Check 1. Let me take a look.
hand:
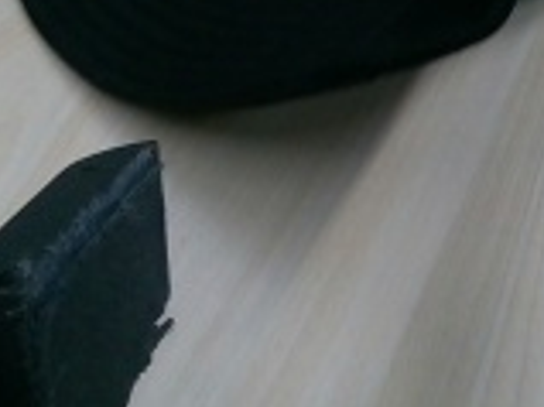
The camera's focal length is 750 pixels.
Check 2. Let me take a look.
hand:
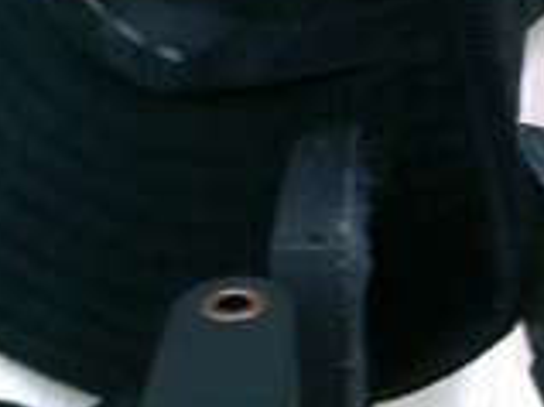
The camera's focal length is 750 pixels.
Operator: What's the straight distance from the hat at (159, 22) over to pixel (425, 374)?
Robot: 11.3cm
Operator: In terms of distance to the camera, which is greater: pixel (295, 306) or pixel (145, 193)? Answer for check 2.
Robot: pixel (145, 193)
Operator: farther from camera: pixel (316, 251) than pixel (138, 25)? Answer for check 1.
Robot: no
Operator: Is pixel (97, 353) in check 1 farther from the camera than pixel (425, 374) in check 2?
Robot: no
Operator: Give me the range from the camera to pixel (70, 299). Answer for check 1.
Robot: 7.6cm
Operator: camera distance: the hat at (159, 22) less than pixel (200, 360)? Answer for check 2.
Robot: no
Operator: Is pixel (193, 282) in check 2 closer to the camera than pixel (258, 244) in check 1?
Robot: yes
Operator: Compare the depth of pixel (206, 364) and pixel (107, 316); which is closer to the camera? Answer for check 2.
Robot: pixel (206, 364)
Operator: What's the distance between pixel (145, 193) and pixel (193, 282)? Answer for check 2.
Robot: 2.5cm
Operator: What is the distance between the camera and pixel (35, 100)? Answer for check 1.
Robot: 23.7cm
